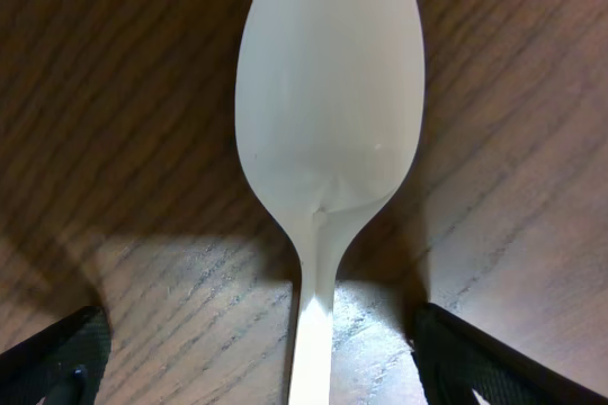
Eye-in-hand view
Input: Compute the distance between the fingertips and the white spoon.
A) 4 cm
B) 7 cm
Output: B) 7 cm
